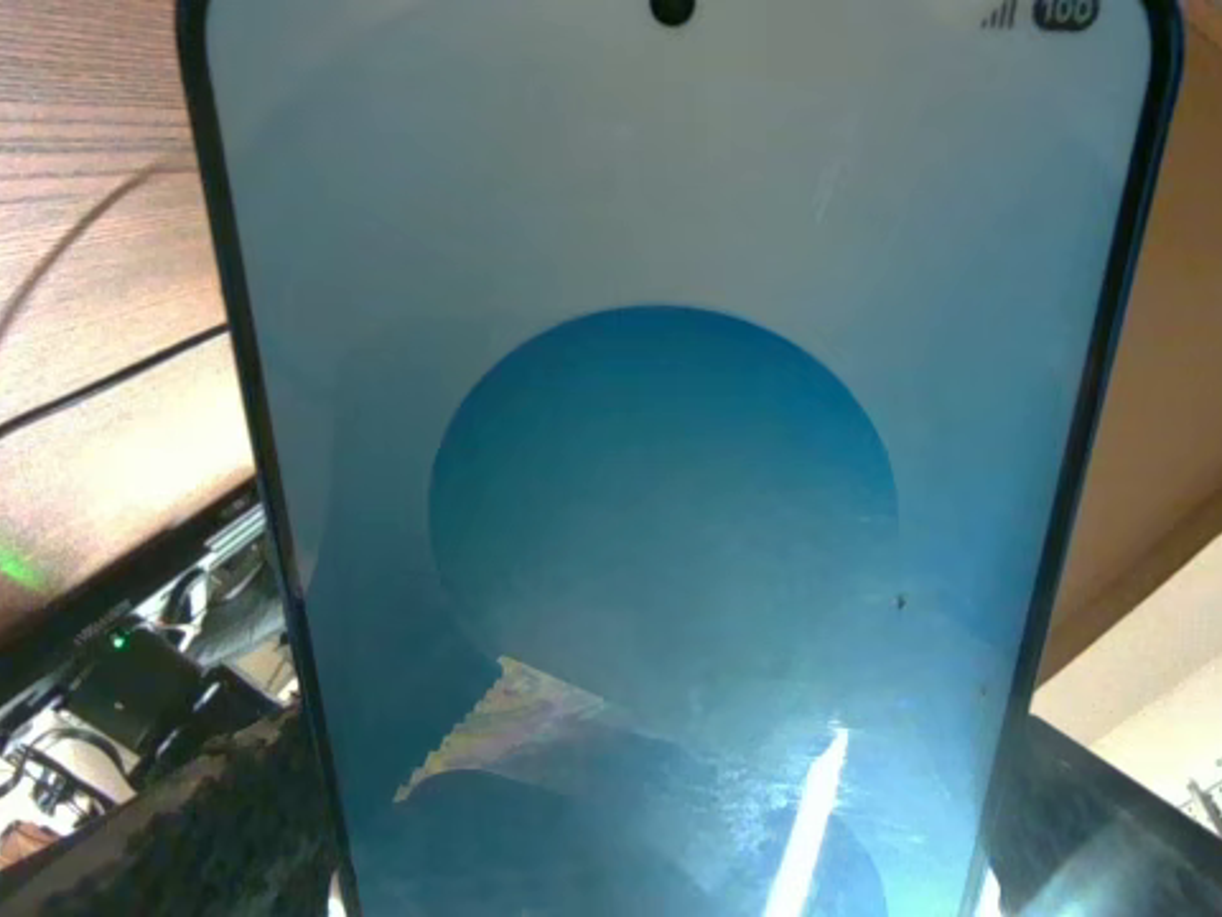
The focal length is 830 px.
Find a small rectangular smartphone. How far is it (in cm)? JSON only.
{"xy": [675, 258], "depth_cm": 7.1}
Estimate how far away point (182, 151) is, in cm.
32.1
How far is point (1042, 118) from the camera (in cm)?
6.5
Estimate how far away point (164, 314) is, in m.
0.385
